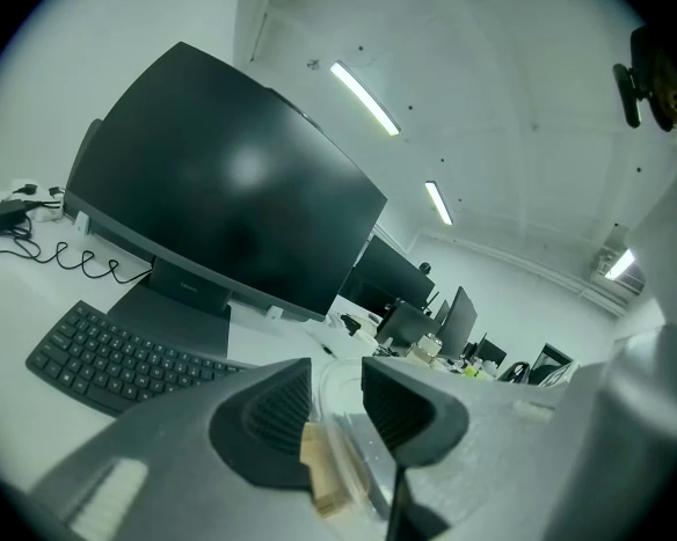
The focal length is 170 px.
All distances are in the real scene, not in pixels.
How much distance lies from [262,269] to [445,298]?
3640 millimetres

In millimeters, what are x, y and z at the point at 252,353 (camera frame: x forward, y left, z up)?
(307, 171, -167)

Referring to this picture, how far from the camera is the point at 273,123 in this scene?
22.0cm

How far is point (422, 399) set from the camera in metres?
0.05

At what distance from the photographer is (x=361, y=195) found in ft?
1.11

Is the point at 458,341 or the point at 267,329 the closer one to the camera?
the point at 267,329

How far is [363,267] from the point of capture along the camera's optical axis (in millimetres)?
882

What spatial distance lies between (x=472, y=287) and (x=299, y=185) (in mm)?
3722

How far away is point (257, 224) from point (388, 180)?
380.2 centimetres

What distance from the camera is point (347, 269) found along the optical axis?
366 millimetres

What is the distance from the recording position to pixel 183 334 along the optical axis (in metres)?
0.22

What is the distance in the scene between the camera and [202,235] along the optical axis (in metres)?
0.21

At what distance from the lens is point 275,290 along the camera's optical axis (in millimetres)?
294

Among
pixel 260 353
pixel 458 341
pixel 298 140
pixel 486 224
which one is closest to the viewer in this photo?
pixel 298 140

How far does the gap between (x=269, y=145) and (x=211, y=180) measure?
0.10 meters

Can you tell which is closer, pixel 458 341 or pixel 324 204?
pixel 324 204

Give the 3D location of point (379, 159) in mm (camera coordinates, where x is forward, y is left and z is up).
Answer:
(2918, -779, 2086)

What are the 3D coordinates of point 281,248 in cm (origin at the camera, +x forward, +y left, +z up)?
(28.2, 9.6, 3.7)

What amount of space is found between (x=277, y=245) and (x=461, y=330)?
966mm

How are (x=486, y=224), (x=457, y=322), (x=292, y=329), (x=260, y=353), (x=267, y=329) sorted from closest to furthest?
(x=260, y=353) → (x=267, y=329) → (x=292, y=329) → (x=457, y=322) → (x=486, y=224)

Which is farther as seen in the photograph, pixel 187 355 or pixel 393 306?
pixel 393 306

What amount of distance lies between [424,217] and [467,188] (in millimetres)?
1451

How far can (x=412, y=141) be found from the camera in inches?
89.24
